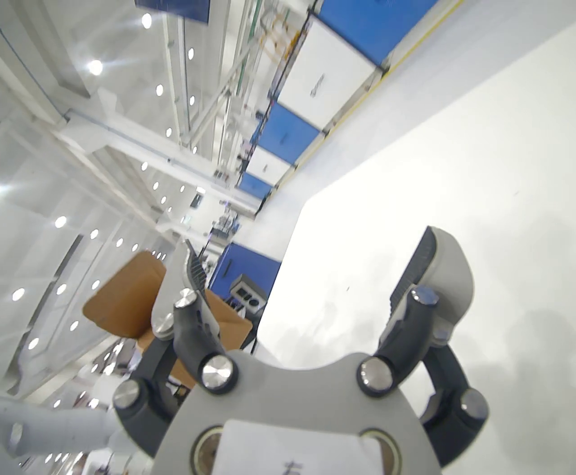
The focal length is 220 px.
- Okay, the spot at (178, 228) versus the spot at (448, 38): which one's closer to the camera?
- I'd say the spot at (448, 38).
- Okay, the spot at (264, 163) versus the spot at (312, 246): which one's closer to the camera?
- I'd say the spot at (312, 246).
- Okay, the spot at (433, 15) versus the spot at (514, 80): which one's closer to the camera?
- I'd say the spot at (514, 80).
